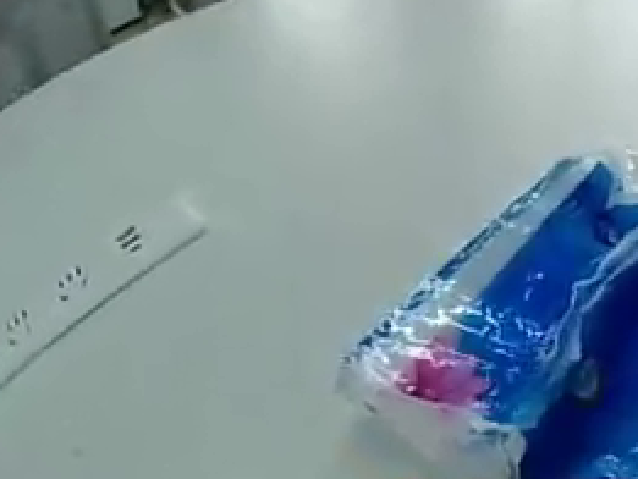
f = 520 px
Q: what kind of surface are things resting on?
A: a smooth white tabletop with a curved edge
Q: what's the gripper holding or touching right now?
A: no gripper is visible in the photo, so i can't tell if it's holding anything.
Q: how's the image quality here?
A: a bit blurry and low-res, with some glare
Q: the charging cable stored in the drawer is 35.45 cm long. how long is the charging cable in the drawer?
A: it's 35.45 cm long.
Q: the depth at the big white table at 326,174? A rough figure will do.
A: 0.29 m.
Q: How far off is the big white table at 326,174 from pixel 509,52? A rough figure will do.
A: 0.22 m.
